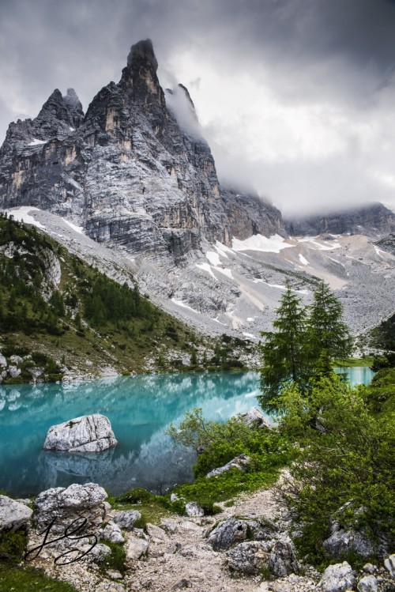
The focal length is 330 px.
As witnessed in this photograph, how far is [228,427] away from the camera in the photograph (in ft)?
68.7

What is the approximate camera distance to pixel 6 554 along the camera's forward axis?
770cm

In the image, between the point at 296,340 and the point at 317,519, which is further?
the point at 296,340

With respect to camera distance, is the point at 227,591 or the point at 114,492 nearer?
the point at 227,591

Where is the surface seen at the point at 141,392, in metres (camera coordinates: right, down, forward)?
(-10.50, 17.91, 60.69)

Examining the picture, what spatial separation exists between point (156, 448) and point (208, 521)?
1826 cm

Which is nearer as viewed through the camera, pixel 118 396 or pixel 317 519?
pixel 317 519

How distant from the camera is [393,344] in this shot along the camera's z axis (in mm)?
57594

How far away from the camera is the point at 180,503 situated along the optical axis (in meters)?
14.1

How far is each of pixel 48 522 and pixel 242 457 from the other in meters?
10.3

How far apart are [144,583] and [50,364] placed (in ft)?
226

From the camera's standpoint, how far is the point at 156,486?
20.1m

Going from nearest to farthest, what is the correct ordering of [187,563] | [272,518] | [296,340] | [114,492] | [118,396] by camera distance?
1. [187,563]
2. [272,518]
3. [114,492]
4. [296,340]
5. [118,396]

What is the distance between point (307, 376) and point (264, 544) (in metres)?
16.8

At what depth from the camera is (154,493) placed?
18.7 metres

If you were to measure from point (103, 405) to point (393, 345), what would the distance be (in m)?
49.4

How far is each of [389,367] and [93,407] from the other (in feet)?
127

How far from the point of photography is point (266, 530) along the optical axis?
980 cm

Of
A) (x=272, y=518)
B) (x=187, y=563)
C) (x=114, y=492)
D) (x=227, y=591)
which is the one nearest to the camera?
(x=227, y=591)

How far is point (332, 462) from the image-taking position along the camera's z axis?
802 centimetres

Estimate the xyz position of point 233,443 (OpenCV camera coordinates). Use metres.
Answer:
(2.17, 8.87, 19.70)

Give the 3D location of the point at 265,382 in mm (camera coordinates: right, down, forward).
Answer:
(5336, 6865, 25797)

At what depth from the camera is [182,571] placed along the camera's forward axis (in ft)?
28.5
